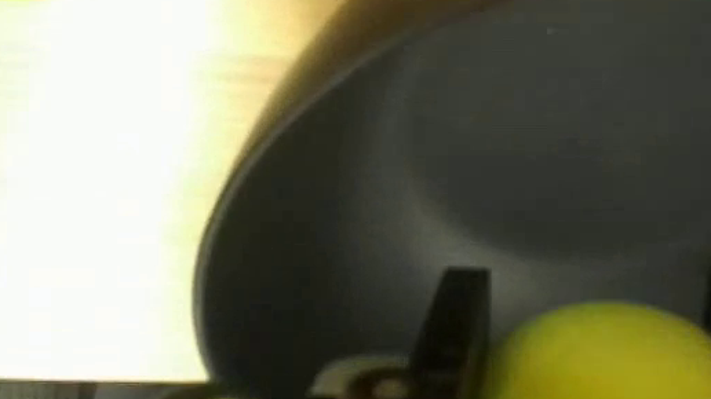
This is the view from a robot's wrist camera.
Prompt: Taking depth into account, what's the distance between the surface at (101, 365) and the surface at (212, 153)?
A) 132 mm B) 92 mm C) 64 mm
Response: B

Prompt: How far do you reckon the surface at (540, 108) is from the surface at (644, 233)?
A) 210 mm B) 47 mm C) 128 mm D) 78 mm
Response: B

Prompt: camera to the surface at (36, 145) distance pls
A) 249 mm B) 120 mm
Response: A

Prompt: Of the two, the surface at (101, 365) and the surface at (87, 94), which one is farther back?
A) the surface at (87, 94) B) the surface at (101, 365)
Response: B

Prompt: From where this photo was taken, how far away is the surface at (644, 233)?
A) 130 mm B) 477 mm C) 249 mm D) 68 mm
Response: C

